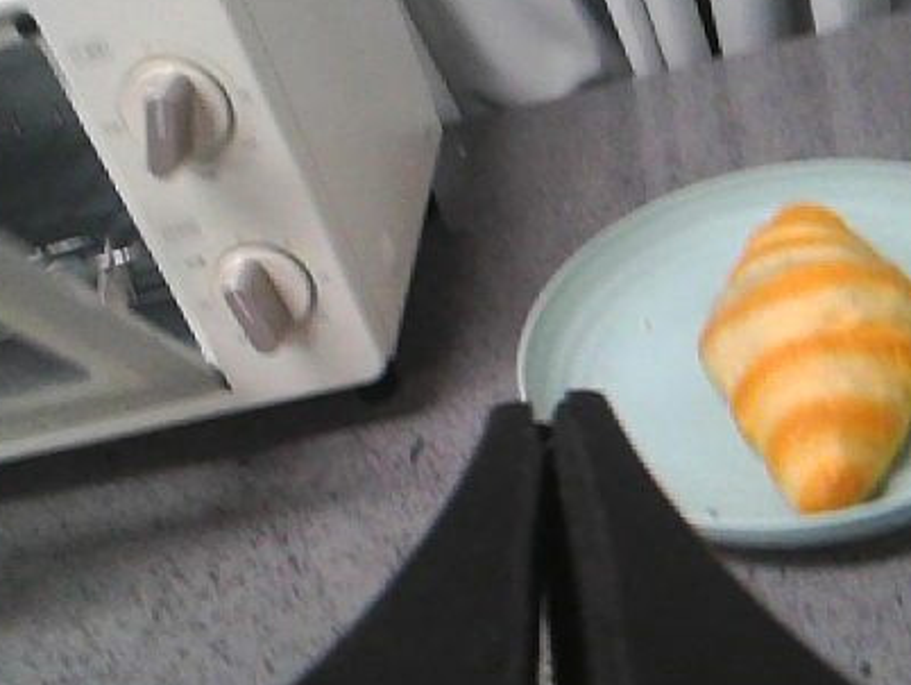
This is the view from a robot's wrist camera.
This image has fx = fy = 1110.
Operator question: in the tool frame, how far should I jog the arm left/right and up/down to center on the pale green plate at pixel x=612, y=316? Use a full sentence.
To center the pale green plate at pixel x=612, y=316 on the tool axis, the gripper moves 3 cm right and 15 cm down.
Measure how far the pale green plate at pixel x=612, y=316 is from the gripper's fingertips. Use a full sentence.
The pale green plate at pixel x=612, y=316 lies roughly 35 cm from the fingertips.
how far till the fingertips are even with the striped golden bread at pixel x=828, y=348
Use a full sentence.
Ignoring sideways offset, the striped golden bread at pixel x=828, y=348 is ahead of the fingertips along the gripper's axis by 21 cm.
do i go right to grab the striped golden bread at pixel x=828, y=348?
yes
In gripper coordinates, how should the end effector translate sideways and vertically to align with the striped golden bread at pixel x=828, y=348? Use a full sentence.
The in-plane displacement from the gripper axis to the striped golden bread at pixel x=828, y=348 amounts to 9 cm right and 10 cm down.
